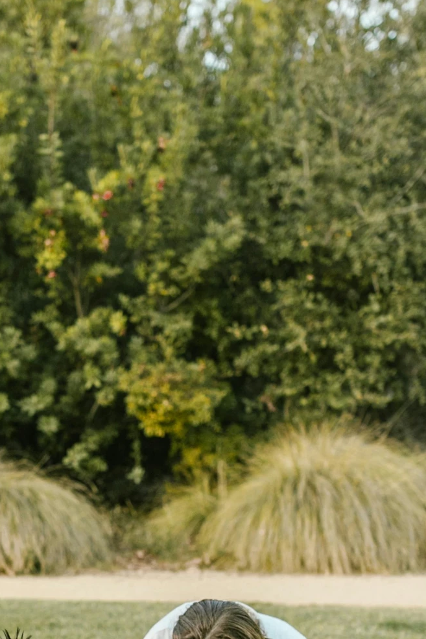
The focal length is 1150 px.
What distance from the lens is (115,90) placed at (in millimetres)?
10760

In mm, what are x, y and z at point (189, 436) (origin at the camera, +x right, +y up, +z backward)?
(-212, -1083, -10629)

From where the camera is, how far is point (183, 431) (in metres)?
10.4

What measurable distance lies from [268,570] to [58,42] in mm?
4848

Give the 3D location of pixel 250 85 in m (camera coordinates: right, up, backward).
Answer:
(0.33, 2.11, -10.95)

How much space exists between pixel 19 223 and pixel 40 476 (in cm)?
223

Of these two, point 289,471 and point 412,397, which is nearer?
point 289,471

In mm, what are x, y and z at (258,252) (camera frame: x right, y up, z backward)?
(423, 620, -11238)

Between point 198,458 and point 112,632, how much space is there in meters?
4.15

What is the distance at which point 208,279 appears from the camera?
10845 millimetres

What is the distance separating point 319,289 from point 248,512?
2605 millimetres

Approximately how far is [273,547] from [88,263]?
328 centimetres

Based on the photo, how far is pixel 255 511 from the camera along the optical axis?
9270mm

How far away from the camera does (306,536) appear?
29.7 ft

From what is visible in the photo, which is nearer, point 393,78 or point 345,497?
point 345,497

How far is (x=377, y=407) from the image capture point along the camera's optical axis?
467 inches

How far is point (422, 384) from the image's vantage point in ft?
38.4

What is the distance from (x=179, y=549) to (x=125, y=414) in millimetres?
1737

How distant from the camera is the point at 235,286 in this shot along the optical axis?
11256mm

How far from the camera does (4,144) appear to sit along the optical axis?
9.66 metres
